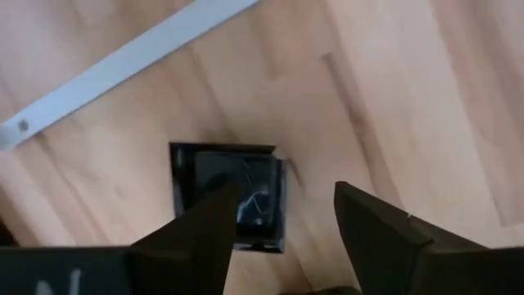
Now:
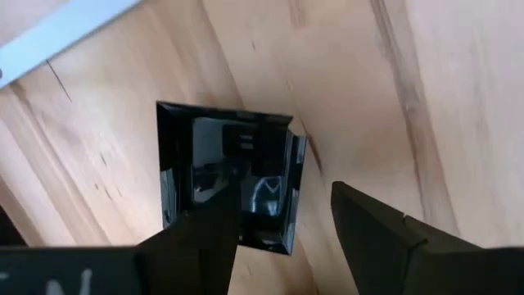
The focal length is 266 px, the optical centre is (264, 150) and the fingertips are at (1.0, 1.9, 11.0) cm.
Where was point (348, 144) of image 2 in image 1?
[319, 161]
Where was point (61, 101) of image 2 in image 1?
[81, 145]
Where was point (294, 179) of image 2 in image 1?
[281, 194]
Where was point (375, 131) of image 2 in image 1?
[337, 150]
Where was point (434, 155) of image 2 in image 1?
[382, 163]
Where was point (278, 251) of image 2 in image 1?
[272, 251]
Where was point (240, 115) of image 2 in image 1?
[234, 147]
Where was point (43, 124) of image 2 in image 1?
[64, 167]
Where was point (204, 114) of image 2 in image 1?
[205, 148]
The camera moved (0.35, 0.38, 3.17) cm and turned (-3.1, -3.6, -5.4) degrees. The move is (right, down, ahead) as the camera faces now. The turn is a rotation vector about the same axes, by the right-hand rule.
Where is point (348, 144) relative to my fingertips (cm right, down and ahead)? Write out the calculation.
Match in image 1: (319, 161)
Lens distortion: small
Without the rotation = (319, 161) rotated by (3.1, 3.6, 5.4) degrees = (336, 153)
Parallax in x = 336 - 348 = -12 px
Pixels from centre = 336 - 264 = 72 px
Depth = (focal length * move right - pixels from centre * move ahead) / parallax = (266 * 0.35 - 72 * 3.17) / (-12) = (93.1 - 228.24) / (-12) = -135.14 / (-12) = 11.3 cm
Right of the camera = (x - centre x) * depth / focal length = (348 - 264) * 11.3 / 266 = 3.6 cm
Down from the camera = (y - centre y) * depth / focal length = (144 - 150) * 11.3 / 266 = -0.3 cm
Offset = (right, down, depth) - fingertips = (3.6, -0.3, 11.3) - (1.0, 1.9, 11.0) = (2.6, -2.2, 0.3) cm
If I closed now, would that point be between the fingertips? no
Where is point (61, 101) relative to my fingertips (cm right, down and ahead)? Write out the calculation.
Match in image 1: (81, 145)
Lens distortion: small
Without the rotation = (81, 145) rotated by (3.1, 3.6, 5.4) degrees = (106, 115)
Parallax in x = 106 - 61 = 45 px
Pixels from centre = 106 - 264 = -158 px
Depth = (focal length * move right - pixels from centre * move ahead) / parallax = (266 * 0.35 - (-158) * 3.17) / 45 = (93.1 - (-500.86)) / 45 = 593.96 / 45 = 13.2 cm
Right of the camera = (x - centre x) * depth / focal length = (61 - 264) * 13.2 / 266 = -10.1 cm
Down from the camera = (y - centre y) * depth / focal length = (101 - 150) * 13.2 / 266 = -2.4 cm
Offset = (right, down, depth) - fingertips = (-10.1, -2.4, 13.2) - (1.0, 1.9, 11.0) = (-11.1, -4.3, 2.2) cm
If I closed now, would that point be between the fingertips? no
